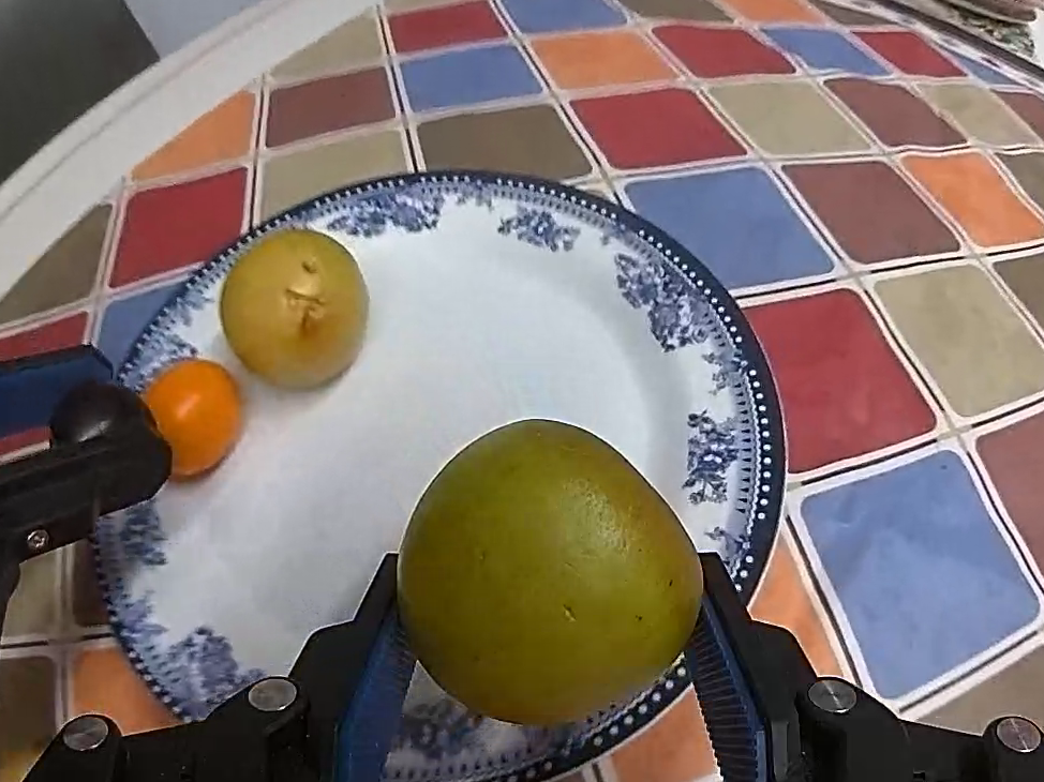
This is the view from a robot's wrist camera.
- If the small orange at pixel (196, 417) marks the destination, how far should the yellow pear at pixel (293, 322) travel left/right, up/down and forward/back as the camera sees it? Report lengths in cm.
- Left: 3.0 centimeters / down: 2.7 centimeters / back: 0.3 centimeters.
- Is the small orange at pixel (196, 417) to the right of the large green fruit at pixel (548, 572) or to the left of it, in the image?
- Left.
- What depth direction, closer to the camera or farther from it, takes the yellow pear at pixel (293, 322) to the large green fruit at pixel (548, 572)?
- Closer.
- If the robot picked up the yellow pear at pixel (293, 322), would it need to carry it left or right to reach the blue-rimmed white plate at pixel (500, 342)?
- Right.
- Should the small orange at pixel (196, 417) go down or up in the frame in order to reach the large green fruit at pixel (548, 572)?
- Down.
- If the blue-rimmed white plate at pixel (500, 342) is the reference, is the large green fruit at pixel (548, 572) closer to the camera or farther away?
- Closer.
